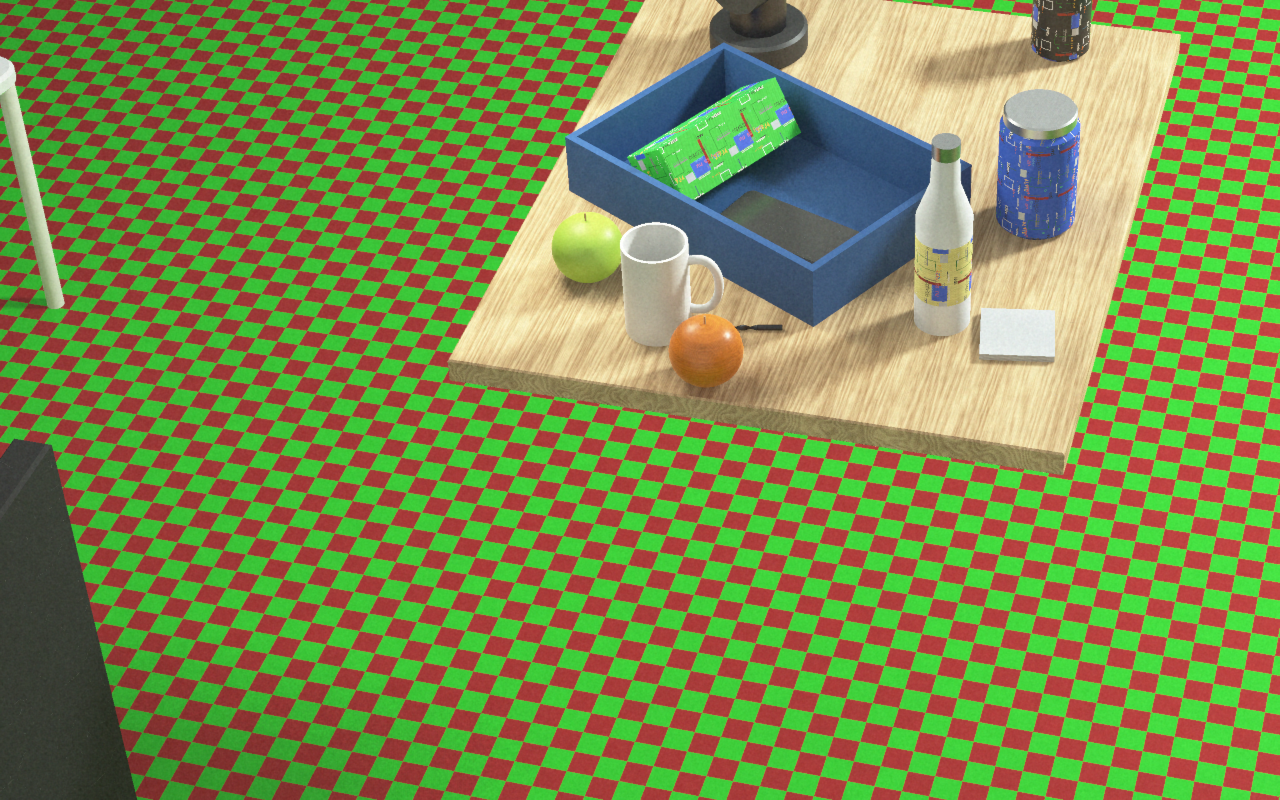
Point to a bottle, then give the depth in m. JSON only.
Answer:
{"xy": [943, 245], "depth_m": 2.928}

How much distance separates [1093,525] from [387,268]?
128.1 centimetres

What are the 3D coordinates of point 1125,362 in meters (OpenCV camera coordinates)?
(0.756, -0.058, 4.389)

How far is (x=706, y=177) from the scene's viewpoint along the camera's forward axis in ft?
10.37

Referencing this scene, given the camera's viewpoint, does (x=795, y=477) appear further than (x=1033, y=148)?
Yes

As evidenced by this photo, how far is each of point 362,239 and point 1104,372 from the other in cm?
126.2

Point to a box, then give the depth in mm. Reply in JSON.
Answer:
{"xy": [719, 140], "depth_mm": 3176}

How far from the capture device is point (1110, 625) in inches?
155.40

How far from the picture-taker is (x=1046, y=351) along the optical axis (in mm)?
2965

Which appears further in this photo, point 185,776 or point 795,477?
point 795,477

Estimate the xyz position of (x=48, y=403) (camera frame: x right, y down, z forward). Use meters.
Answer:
(-0.932, 0.006, 4.441)

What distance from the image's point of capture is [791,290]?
302.4 centimetres

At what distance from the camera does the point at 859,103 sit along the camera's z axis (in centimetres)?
335.1

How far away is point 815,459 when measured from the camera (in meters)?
4.25

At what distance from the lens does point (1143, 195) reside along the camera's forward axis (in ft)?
15.49

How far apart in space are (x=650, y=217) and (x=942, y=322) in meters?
0.37

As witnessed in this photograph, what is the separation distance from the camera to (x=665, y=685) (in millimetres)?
3900

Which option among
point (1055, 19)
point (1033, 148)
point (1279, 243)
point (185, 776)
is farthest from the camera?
point (1279, 243)

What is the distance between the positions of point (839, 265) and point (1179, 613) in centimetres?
117.9
